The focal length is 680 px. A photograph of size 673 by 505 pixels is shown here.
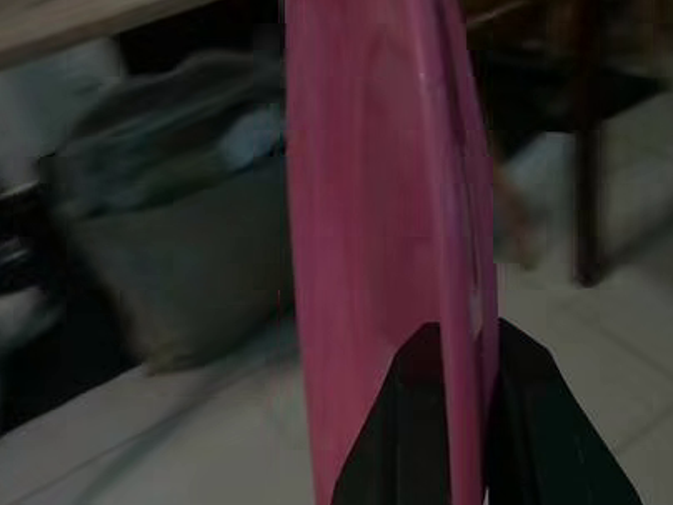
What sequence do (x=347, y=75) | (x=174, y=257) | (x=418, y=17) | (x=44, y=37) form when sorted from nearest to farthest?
1. (x=418, y=17)
2. (x=347, y=75)
3. (x=44, y=37)
4. (x=174, y=257)

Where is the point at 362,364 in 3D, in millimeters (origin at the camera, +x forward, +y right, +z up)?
(183, 7, -30)

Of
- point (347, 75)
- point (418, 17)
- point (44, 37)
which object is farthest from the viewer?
point (44, 37)

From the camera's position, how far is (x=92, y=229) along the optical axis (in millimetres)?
1099

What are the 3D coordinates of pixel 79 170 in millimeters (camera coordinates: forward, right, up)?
(1105, -407, 130)

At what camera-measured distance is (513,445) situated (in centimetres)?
7.2

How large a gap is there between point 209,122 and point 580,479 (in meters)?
1.099

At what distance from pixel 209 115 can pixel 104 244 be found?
0.267 meters

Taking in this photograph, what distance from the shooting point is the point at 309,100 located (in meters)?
0.190

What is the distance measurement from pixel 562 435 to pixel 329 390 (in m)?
0.133

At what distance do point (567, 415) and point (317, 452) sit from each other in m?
0.145

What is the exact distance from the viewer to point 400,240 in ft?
0.502

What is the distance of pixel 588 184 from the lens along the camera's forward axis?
1.046m

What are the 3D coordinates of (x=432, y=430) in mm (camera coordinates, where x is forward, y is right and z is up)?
(74, 11, -20)

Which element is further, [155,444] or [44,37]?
[155,444]

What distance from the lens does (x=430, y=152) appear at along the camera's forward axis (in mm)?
67

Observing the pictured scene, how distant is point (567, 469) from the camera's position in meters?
0.069

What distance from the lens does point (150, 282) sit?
3.717ft

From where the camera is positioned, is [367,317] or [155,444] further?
[155,444]

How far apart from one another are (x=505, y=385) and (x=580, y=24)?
0.975 metres

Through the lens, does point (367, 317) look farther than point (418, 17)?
Yes

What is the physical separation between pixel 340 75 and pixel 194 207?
2.998ft

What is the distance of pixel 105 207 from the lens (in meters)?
1.087
